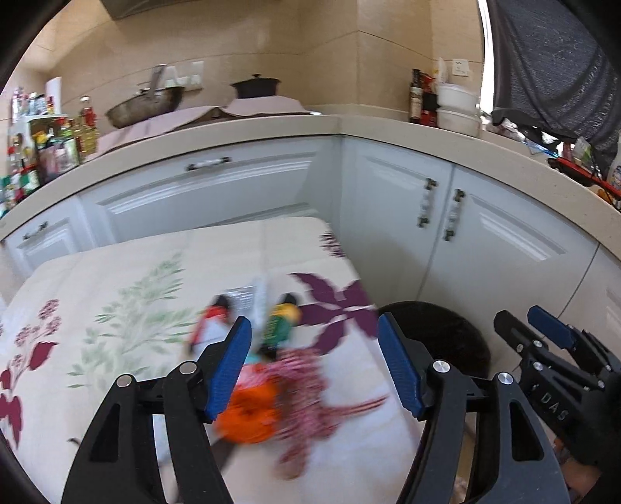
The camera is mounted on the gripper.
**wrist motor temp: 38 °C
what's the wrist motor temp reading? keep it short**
38 °C

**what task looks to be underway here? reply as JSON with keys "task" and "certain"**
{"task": "unclear, maybe handling or tidying the small items on the table", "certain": false}

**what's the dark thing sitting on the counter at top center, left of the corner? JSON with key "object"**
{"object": "black pot with a lid"}

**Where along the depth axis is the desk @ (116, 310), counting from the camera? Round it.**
0.22 metres.

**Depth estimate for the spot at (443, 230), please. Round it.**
0.48 metres.

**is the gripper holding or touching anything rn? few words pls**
nothing that I can see

